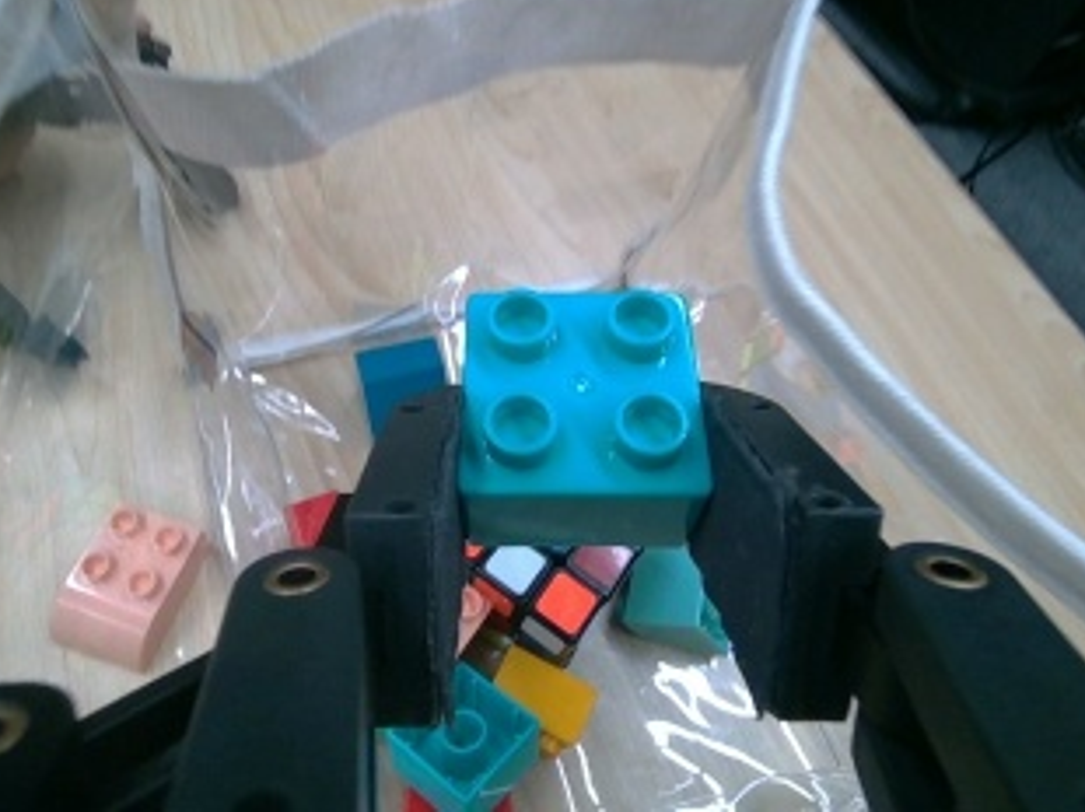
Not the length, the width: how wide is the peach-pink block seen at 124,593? about 0.034 m
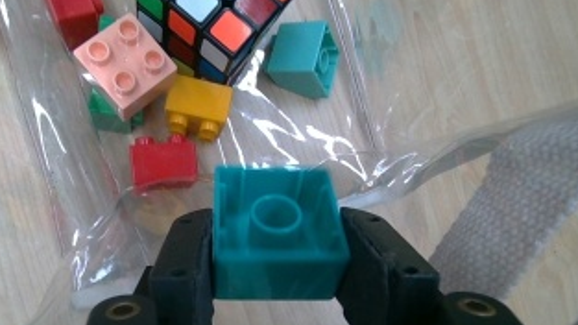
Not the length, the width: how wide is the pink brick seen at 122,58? about 0.031 m
